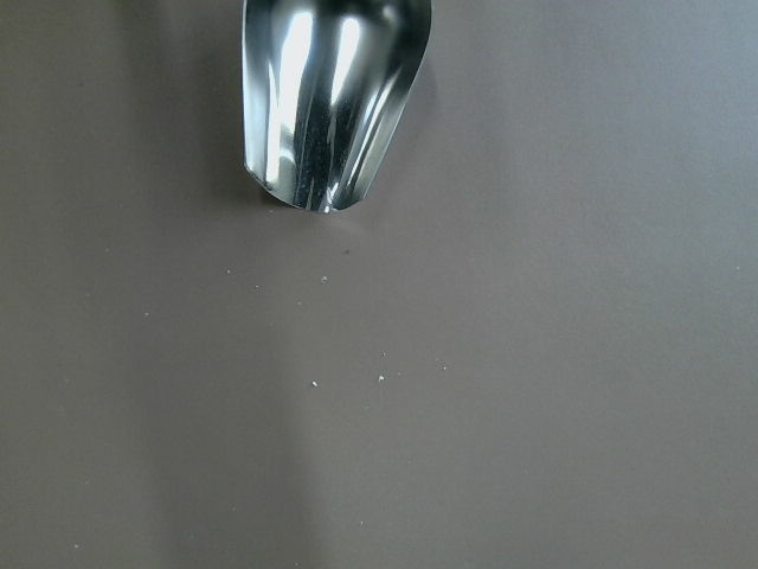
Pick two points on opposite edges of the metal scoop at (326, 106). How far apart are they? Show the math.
Real size ≈ 8.7 cm
Edges: (242, 106), (404, 106)
Size in the image = 404 - 242 = 162 px
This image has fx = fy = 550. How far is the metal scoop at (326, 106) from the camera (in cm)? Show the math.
Distance = focal length * real size / size in the image = 550 * 8.7 / 162 = 29.5 cm
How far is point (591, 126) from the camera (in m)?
0.321
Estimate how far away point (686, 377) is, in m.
0.326
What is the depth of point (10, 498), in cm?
32.3
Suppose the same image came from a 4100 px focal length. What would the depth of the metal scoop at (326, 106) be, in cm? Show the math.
Distance = focal length * real size / size in the image = 4100 * 8.7 / 162 = 220.2 cm
